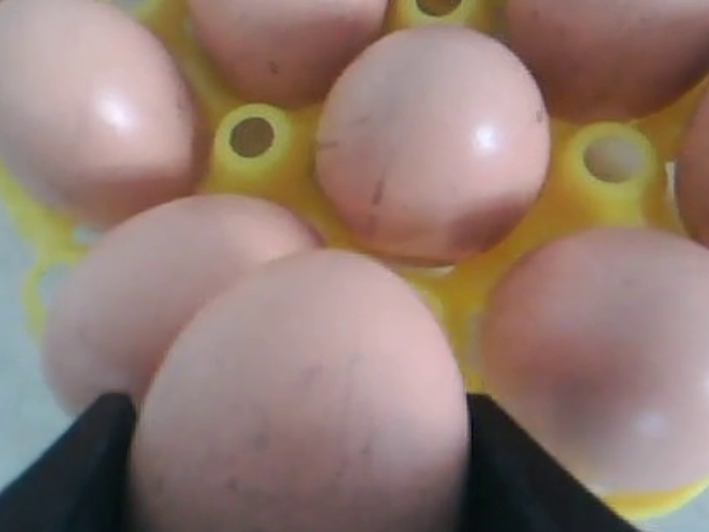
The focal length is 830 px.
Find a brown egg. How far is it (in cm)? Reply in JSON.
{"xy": [299, 459], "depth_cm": 8.8}
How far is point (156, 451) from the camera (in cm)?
9.4
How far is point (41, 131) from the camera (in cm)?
15.8
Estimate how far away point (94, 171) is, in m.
0.162
